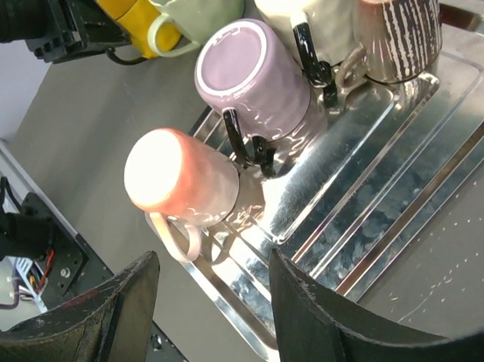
To move the yellow mug at (x=133, y=15) toward the frame edge it is already nearest, should the wrist yaw left or right?
right
To get the yellow mug at (x=133, y=15) centred in the shot as soon as possible, should the camera turn right or left?
left
